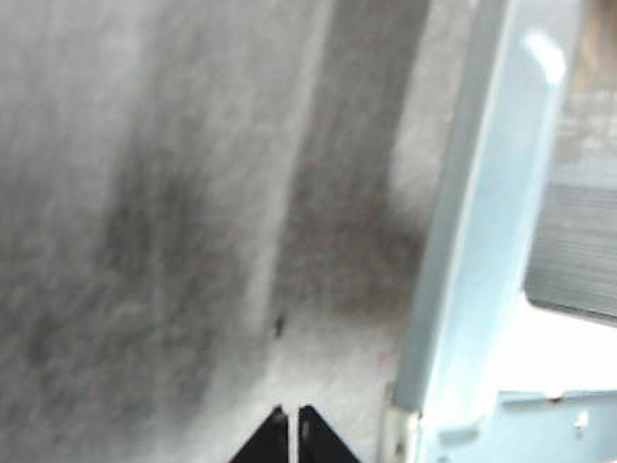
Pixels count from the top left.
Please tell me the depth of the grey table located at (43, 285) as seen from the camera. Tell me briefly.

That's 10.1 cm.

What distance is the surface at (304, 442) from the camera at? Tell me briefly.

It's about 10.1 cm away.

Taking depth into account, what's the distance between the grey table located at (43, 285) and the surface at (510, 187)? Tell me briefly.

approx 8.3 cm

